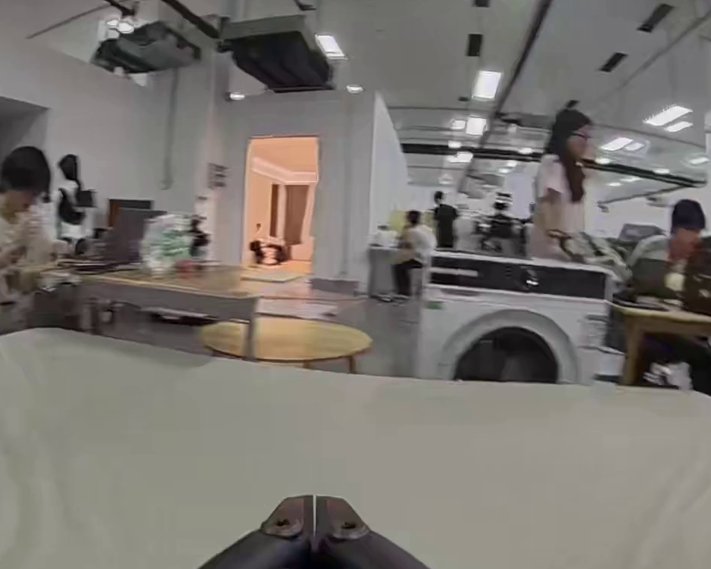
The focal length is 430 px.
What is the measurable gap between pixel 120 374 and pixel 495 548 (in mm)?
779

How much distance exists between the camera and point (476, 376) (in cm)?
130.4

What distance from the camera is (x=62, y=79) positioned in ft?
12.924

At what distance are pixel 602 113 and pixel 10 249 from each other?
8.623m

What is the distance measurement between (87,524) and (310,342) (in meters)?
1.443

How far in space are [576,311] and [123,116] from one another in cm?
584.7

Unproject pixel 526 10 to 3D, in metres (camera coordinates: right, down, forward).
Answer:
(2.857, -4.438, 5.816)

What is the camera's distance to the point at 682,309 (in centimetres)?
119.5

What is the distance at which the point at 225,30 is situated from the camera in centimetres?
463.1

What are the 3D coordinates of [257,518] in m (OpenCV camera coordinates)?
(-0.103, 0.254, 0.413)

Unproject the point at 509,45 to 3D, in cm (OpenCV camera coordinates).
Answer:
(266.4, -405.1, 636.4)

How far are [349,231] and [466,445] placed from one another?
559.7cm

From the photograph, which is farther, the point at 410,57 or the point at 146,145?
the point at 410,57

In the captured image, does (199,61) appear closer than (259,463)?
No

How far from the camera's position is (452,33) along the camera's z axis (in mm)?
6359

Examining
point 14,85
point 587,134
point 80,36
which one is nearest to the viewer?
point 587,134

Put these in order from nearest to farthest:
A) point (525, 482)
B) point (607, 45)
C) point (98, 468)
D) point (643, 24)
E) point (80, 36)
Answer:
point (98, 468), point (525, 482), point (80, 36), point (643, 24), point (607, 45)

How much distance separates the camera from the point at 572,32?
19.938 ft

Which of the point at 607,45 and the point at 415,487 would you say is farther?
the point at 607,45

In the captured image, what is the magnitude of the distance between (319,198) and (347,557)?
625.2cm

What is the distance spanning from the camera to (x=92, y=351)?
0.935 meters

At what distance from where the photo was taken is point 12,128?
386.7 centimetres

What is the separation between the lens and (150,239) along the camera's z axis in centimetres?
113.6
